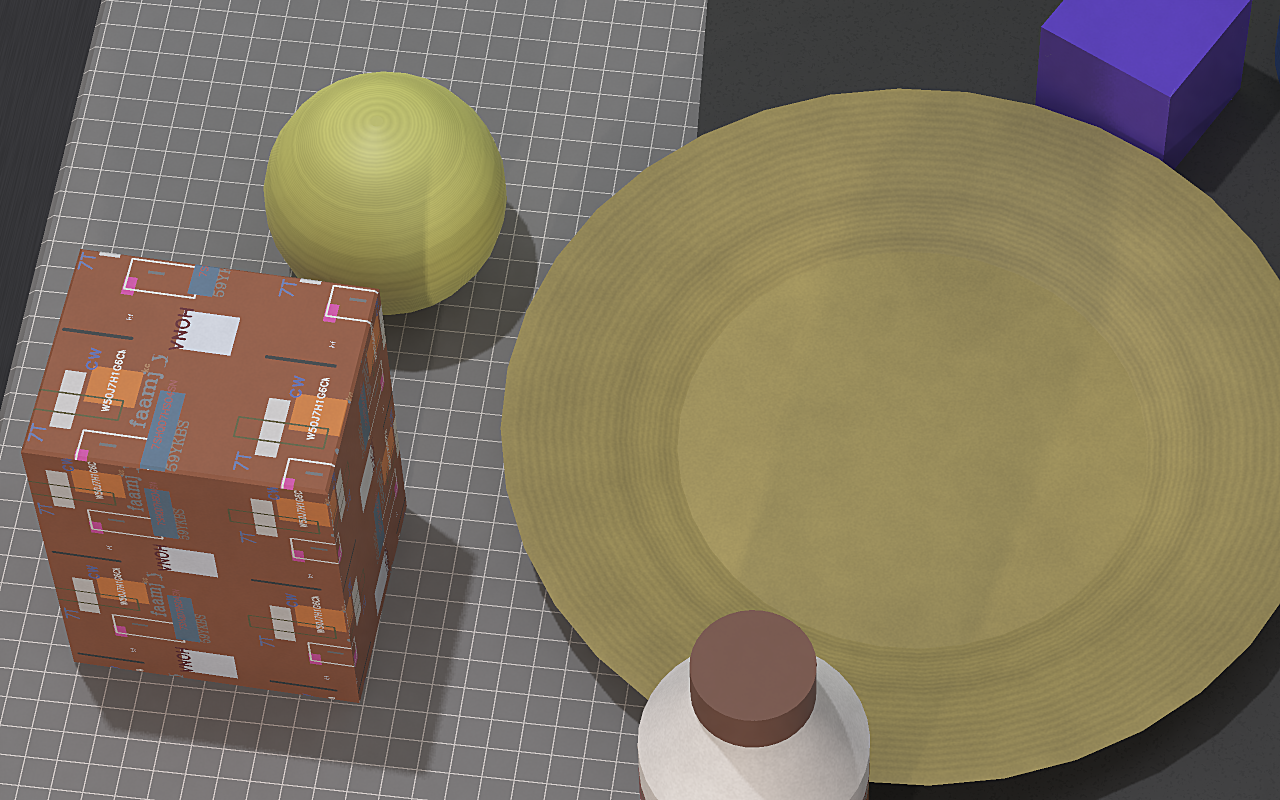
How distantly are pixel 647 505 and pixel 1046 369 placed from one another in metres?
0.118

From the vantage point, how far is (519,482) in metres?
1.262

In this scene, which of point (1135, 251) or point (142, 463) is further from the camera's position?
point (1135, 251)

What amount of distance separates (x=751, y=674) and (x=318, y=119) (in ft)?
0.806

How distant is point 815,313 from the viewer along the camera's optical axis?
130.4 centimetres

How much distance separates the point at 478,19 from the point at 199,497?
0.249 metres

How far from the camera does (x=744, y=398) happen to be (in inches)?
50.76

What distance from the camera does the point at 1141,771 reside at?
4.029 feet

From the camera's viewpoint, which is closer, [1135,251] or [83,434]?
[83,434]

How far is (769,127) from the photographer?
4.345 feet

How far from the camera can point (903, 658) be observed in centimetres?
124.2

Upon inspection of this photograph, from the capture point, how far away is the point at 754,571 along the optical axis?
1259mm

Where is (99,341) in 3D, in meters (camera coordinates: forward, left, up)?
(1.184, 0.136, 0.015)

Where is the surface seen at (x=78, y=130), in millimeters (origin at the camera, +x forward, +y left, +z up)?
(1352, 161, 77)

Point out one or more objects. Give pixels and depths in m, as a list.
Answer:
- plate (913, 422): 1.284 m
- ball (386, 189): 1.263 m

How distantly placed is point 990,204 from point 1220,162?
0.070 m

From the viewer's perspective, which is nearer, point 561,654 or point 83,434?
point 83,434

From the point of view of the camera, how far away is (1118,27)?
1307 mm
